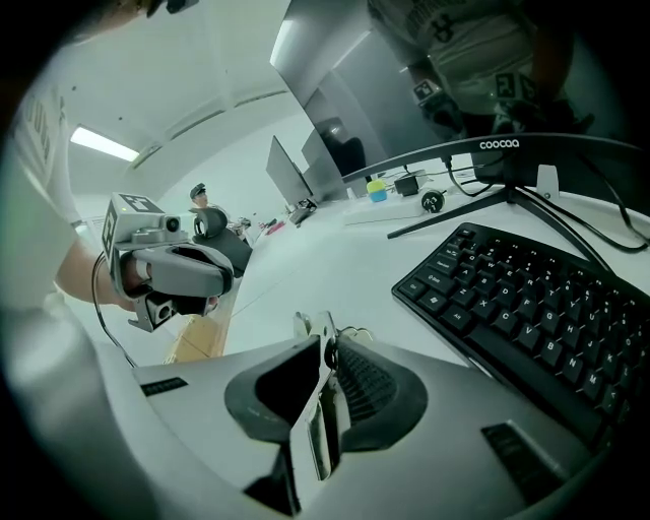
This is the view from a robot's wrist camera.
> Can you tell me which is farther away, the surface at column 461, row 256 or the surface at column 245, row 158?
surface at column 245, row 158
> please estimate depth for the surface at column 418, row 255
I need it in inches.
7.3
> Pick the farther one: the surface at column 291, row 145 or the surface at column 372, row 136.
surface at column 291, row 145
> What's the z-distance of the surface at column 406, row 193 from the camera, in inches?
11.5
> How far is it from the surface at column 406, row 193 over to the surface at column 418, row 255, in inches?
7.1
